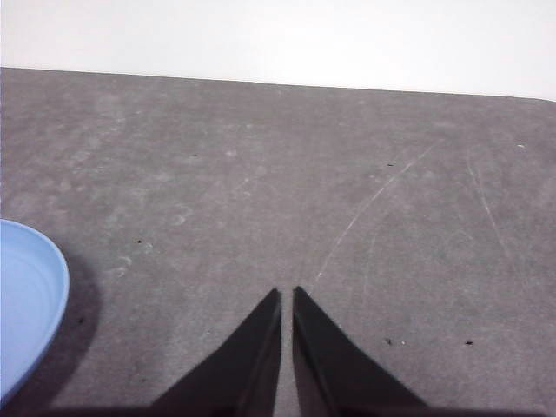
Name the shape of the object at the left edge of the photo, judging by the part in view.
Round, with a curved rim
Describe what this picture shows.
A worn, dark grey surface with a light blue round dish partly in view at the left, a white background at the top, and the dark, blurry tips of a gripper at the bottom.
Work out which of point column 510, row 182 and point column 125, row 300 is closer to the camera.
Point column 125, row 300, it seems.
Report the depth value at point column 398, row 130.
Its depth is about 54.5 cm.
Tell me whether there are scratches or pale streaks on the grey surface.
Yes, there are pale streaks on the grey surface.
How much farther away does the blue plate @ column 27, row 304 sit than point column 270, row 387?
It's 15.5 cm deeper.
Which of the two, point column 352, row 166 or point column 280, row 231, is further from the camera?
Looks like point column 352, row 166.
